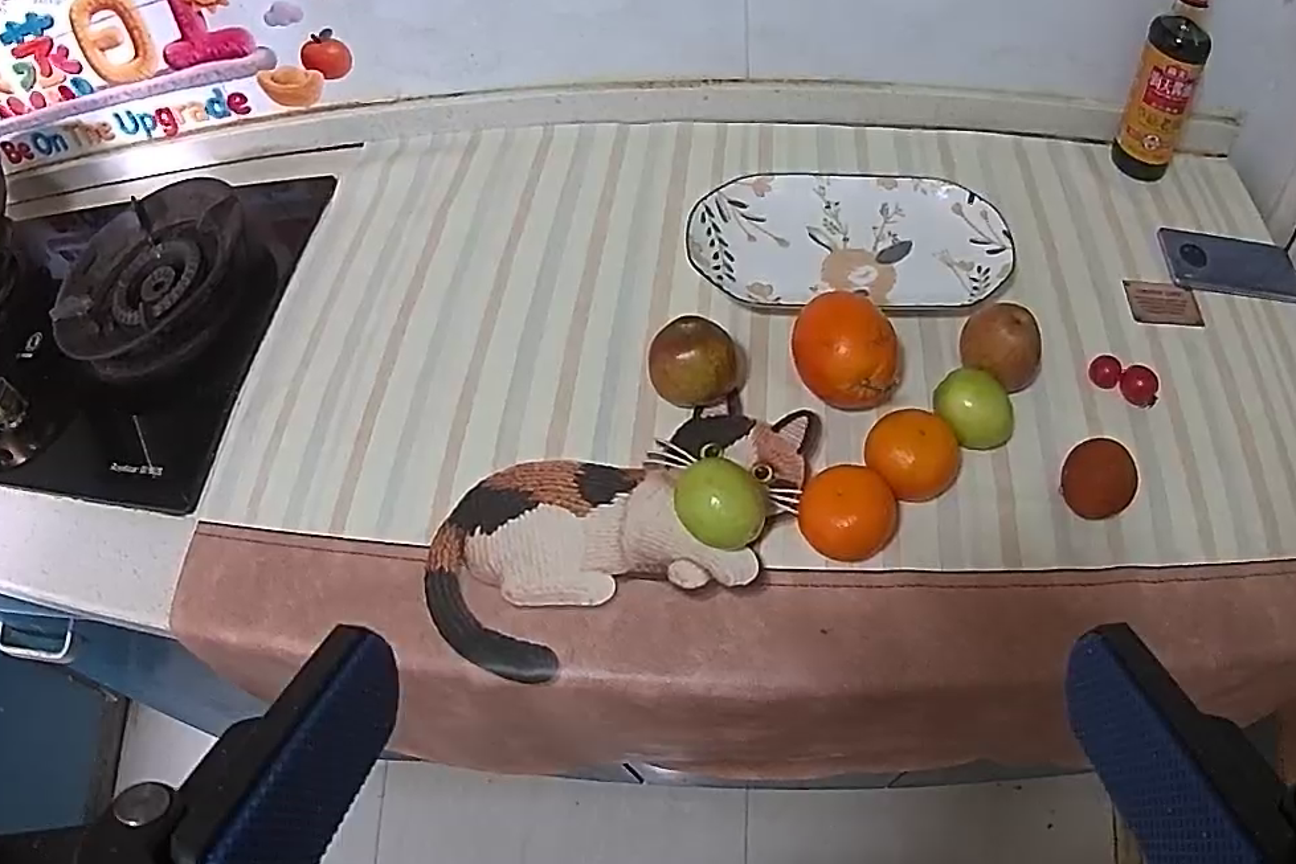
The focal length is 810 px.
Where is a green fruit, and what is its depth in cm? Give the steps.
Position in the image: (971, 402)
Edge pixels: (950, 374), (1003, 443)
Apparent size = sqrt((1003 - 950)**2 + (443 - 374)**2) = 87 px
True size ~ 6.2 cm
Distance = focal length * true size / apparent size = 810 * 6.2 / 87 = 57.7 cm
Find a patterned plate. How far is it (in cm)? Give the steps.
Position in the image: (764, 234)
Edge pixels: (687, 238), (1011, 244)
Apparent size = sqrt((1011 - 687)**2 + (244 - 238)**2) = 324 px
True size ~ 27.8 cm
Distance = focal length * true size / apparent size = 810 * 27.8 / 324 = 69.5 cm
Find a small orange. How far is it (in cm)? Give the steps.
Position in the image: (845, 504)
Edge pixels: (798, 512), (898, 512)
Apparent size = 898 - 798 = 100 px
True size ~ 6.4 cm
Distance = focal length * true size / apparent size = 810 * 6.4 / 100 = 51.8 cm
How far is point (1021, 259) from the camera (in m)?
0.683
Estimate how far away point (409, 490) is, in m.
0.567
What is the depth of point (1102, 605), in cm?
50.0
